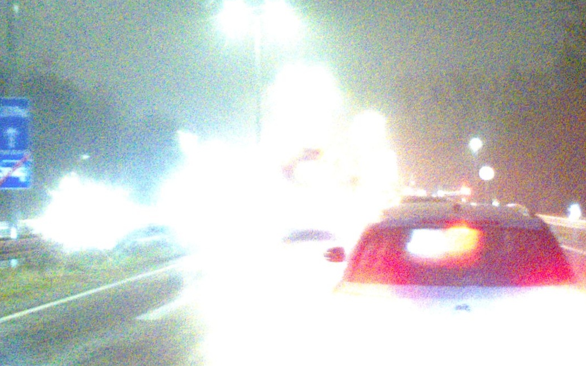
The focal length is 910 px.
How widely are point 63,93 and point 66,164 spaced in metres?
1.19

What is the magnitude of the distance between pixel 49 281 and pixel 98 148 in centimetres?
238

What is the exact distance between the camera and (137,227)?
22676 millimetres

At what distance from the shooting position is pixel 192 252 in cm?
2451

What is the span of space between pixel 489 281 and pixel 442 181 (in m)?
0.61

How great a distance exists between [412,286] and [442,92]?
106 centimetres

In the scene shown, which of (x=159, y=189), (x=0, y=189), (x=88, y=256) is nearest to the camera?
(x=0, y=189)

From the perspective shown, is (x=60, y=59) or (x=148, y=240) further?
(x=148, y=240)

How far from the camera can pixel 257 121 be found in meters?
45.6

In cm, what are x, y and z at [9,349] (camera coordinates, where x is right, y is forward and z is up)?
(-278, 931, -157)

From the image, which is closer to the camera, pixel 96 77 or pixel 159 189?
pixel 96 77

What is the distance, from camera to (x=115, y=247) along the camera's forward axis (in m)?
21.3

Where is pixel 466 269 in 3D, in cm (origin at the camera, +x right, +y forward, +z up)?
(96, 498, -46)

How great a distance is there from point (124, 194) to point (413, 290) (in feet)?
217

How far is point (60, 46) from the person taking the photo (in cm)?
1623

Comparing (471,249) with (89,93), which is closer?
(471,249)

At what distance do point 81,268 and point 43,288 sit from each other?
369cm

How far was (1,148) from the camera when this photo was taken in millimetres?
16207

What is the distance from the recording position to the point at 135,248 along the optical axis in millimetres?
22333

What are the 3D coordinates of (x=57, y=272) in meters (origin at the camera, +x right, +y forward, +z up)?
(-4.20, 16.80, -1.52)

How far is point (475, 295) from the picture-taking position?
16.4ft

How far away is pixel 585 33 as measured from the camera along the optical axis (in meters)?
45.9

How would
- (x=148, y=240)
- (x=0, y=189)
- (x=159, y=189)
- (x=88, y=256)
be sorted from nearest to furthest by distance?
1. (x=0, y=189)
2. (x=88, y=256)
3. (x=148, y=240)
4. (x=159, y=189)
